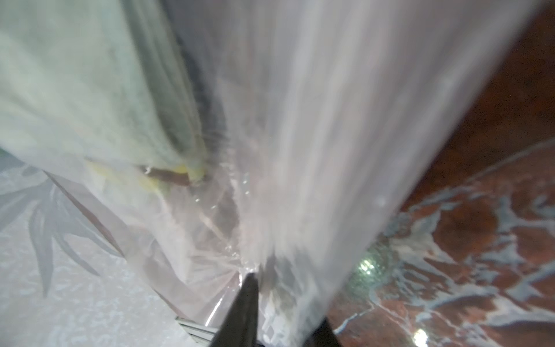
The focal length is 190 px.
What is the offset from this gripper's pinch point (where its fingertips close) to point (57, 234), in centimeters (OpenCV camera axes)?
(-44.5, 6.7, 29.8)

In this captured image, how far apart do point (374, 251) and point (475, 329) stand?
1.71 inches

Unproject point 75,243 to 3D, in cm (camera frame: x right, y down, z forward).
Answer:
(-41.8, 13.9, 40.2)

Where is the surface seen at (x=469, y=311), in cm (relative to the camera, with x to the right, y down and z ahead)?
(6.9, 4.7, 6.9)

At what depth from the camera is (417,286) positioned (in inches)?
2.96

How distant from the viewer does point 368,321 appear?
0.333 feet

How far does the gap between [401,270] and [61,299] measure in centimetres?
57.1

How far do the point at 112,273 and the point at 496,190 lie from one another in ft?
1.92

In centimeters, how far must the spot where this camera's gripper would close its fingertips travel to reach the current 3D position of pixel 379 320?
5.5

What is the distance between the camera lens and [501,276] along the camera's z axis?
58 millimetres

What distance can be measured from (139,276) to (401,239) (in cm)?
55.1

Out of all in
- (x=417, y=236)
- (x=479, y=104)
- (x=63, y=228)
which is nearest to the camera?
(x=479, y=104)

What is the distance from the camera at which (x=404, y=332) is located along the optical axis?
0.300ft

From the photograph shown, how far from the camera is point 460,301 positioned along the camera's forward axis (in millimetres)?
69

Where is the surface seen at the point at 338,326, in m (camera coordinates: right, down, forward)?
(0.038, 0.088, 0.118)

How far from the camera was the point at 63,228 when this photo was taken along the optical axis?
40.0cm

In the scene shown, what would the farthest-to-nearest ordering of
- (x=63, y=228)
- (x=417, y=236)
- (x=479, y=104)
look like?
1. (x=63, y=228)
2. (x=417, y=236)
3. (x=479, y=104)

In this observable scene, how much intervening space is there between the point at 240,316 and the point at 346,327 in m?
0.08

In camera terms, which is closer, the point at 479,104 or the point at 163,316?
the point at 479,104

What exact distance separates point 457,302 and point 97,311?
568 millimetres

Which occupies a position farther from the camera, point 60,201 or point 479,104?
point 60,201

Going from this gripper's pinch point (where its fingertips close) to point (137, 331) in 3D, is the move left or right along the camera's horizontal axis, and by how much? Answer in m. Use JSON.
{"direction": "left", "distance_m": 0.292}

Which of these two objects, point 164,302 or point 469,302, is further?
point 164,302

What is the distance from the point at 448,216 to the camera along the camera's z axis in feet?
0.19

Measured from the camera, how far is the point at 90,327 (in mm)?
372

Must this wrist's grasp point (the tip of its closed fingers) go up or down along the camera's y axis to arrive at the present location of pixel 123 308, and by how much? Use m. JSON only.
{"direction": "down", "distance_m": 0.218}

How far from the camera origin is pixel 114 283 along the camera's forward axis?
41.3cm
